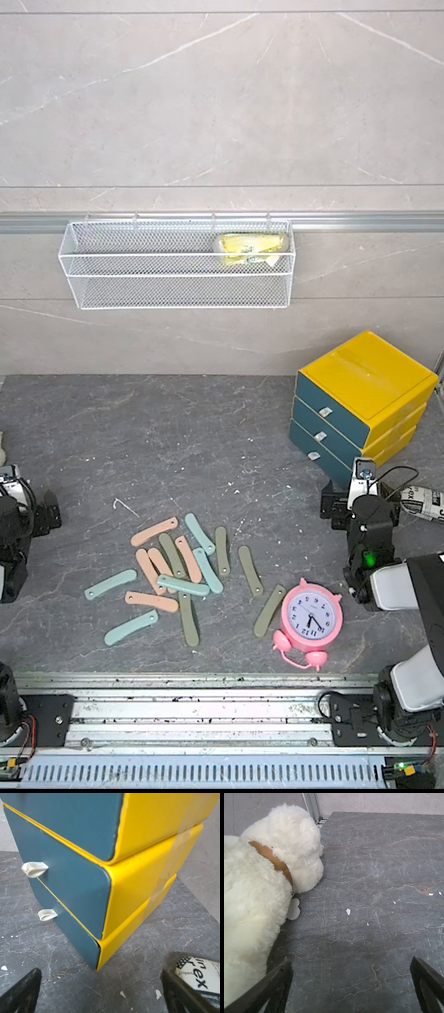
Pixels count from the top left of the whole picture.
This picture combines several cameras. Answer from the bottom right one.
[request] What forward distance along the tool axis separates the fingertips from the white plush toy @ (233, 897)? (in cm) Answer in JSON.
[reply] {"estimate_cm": 3.7}
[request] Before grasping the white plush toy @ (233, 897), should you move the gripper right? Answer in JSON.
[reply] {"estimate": false}
